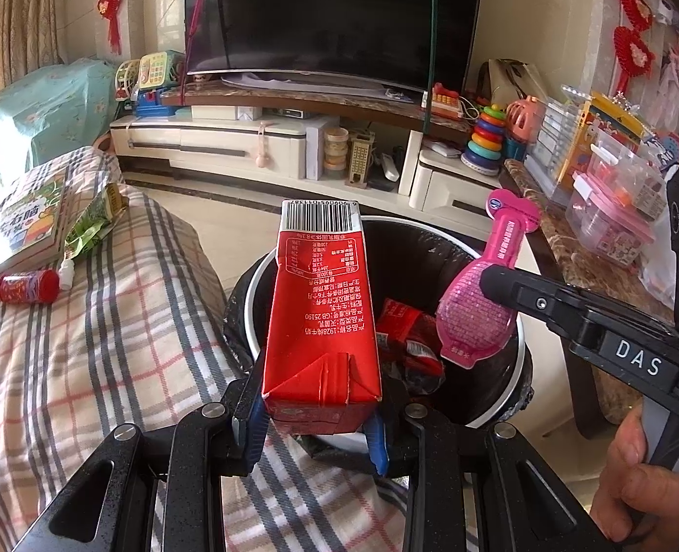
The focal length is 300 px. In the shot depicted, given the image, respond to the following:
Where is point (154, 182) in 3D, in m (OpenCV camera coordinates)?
(-0.923, -0.477, 1.265)

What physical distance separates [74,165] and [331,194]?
0.894 m

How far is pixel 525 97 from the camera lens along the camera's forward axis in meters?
0.829

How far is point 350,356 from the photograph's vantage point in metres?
0.079

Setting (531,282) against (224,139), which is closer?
(531,282)

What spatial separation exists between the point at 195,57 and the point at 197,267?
139.3 cm

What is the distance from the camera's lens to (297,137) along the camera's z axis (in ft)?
3.311

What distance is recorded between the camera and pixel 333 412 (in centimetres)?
7.5

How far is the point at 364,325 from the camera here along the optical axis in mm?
86

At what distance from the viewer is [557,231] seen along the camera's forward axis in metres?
0.433

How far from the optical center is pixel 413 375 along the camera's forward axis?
0.251m

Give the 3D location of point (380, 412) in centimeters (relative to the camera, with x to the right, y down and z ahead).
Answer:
(1.3, 4.0, 8.2)

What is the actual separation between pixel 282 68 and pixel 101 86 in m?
1.050

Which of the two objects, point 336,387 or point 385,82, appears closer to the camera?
point 336,387

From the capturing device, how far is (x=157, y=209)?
0.316 metres

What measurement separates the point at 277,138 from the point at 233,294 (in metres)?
0.971

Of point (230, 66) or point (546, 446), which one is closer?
point (546, 446)
